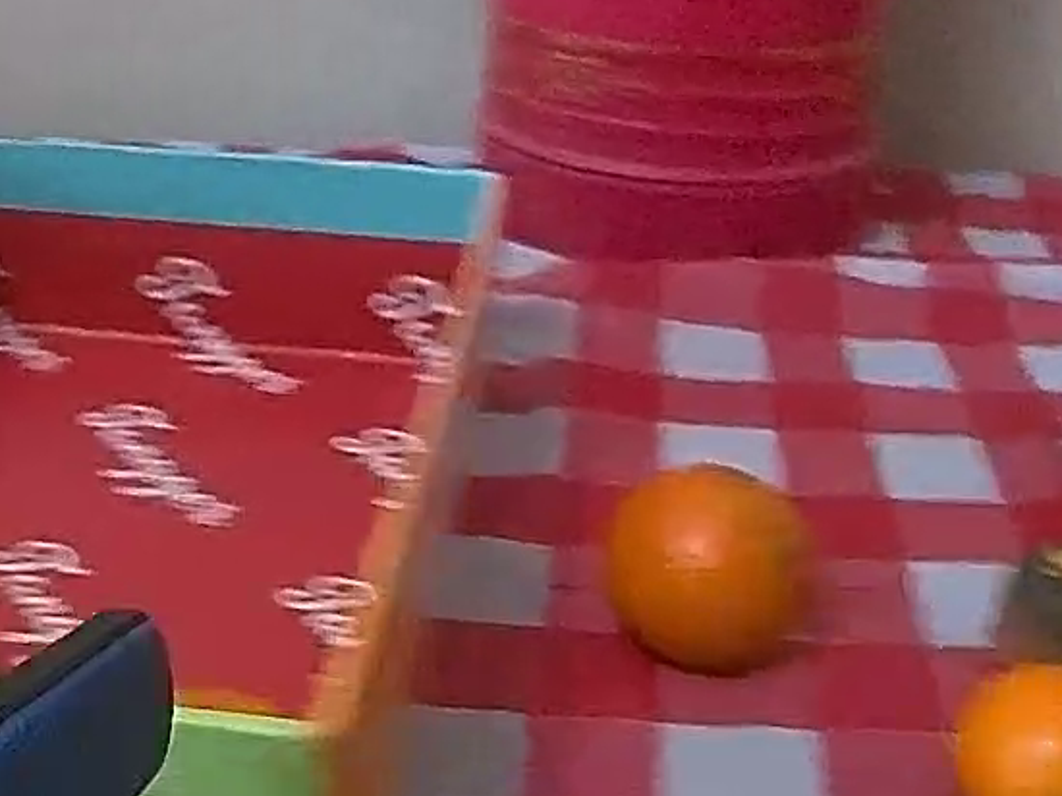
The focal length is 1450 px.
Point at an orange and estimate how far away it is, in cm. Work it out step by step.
Position in the image: (707, 551)
Edge pixels: (706, 464), (706, 671)
Span in the image = 671 - 464 = 207 px
Physical span ≈ 4.1 cm
Distance = focal length × physical span / span in the image = 1450 × 4.1 / 207 = 28.7 cm
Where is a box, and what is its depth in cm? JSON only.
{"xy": [64, 377], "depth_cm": 37.8}
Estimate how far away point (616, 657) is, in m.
0.290
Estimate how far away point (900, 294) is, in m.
0.471
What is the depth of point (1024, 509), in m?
0.355
